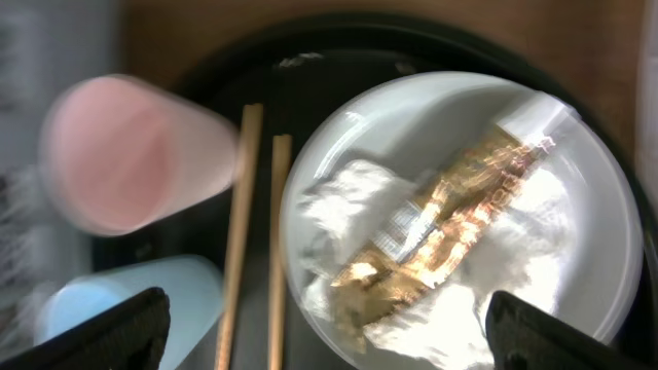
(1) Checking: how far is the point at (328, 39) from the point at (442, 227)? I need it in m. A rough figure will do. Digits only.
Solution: 0.13
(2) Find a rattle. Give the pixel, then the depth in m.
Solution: not in this picture
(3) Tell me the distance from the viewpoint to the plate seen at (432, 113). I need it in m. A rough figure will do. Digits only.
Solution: 0.20
